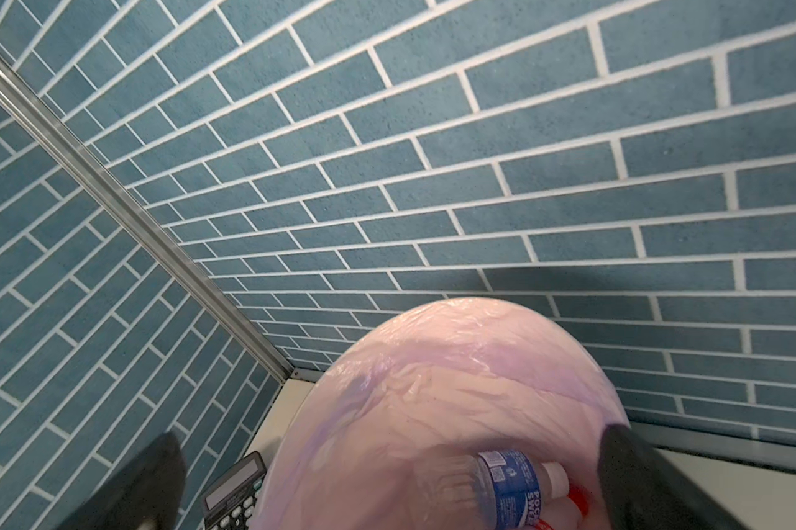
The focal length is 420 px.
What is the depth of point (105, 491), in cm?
7.5
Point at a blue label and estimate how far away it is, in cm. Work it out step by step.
Position in the image: (514, 478)
Opposite edges: (494, 491), (537, 481)
Span in the image = sqrt((537 - 494)^2 + (491 - 481)^2) = 44 px
True span: about 4.6 cm
Distance = focal length * true span / span in the image = 420 * 4.6 / 44 = 43.9 cm
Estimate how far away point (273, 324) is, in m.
0.822
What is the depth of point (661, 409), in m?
0.491
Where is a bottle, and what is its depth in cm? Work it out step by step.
Position in the image: (481, 493)
Opposite edges: (409, 505), (568, 482)
Span in the image = sqrt((568 - 409)^2 + (505 - 482)^2) = 161 px
True span: about 16.9 cm
Distance = focal length * true span / span in the image = 420 * 16.9 / 161 = 44.1 cm
